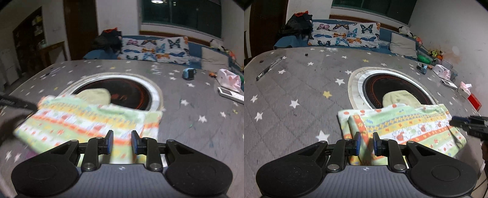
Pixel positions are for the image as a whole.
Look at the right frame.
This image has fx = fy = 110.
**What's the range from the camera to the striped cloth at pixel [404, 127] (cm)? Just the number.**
19.2

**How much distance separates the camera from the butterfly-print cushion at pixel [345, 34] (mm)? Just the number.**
1457

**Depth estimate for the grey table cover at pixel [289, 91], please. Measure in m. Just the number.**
0.214

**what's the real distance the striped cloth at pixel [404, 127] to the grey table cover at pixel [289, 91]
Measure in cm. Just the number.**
25.4

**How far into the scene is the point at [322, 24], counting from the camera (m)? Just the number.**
1.278

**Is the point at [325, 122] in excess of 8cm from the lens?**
yes

